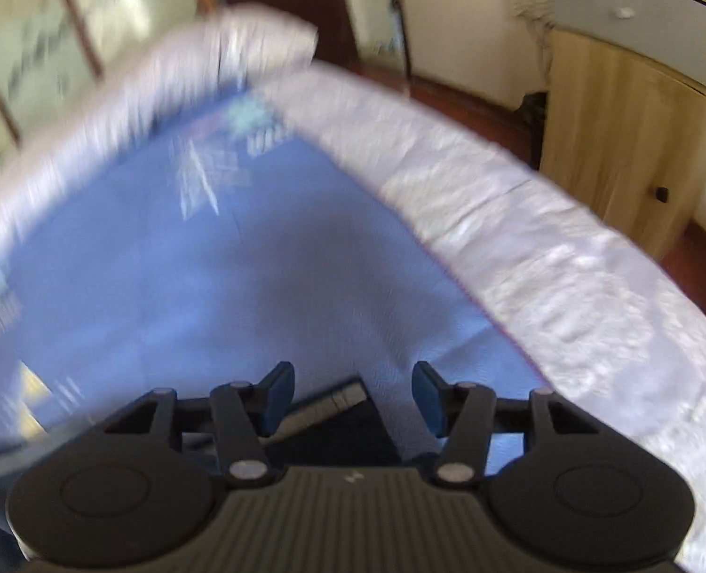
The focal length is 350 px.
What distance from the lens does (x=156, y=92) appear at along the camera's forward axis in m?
0.491

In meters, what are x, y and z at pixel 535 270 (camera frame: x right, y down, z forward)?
(0.106, -0.009, 0.185)

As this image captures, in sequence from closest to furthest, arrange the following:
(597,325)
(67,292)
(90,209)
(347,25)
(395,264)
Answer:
(597,325)
(395,264)
(67,292)
(90,209)
(347,25)

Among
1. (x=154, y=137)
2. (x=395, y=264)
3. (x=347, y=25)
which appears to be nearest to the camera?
(x=395, y=264)

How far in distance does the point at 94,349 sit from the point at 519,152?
4.010ft

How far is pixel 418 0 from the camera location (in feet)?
3.873

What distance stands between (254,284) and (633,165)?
0.718 meters

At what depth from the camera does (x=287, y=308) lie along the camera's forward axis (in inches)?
8.56

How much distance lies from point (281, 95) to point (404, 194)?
35.4cm

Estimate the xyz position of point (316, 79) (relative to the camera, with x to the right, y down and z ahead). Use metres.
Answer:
(-0.060, -0.338, 0.502)

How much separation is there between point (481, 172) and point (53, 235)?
2.066 ft

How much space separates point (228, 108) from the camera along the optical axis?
1.681 feet

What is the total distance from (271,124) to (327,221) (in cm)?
23.9

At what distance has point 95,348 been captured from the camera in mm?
244

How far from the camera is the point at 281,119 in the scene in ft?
1.367

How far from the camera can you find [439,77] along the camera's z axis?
4.668 feet

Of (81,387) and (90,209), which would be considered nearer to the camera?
(81,387)

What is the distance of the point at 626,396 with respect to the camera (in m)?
0.125

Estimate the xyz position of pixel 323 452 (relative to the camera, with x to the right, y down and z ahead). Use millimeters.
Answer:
(-14, 79, 154)

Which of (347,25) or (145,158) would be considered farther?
(347,25)

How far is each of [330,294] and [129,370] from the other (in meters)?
0.163

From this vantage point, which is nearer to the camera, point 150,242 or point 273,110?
point 150,242

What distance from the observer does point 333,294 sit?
215 millimetres
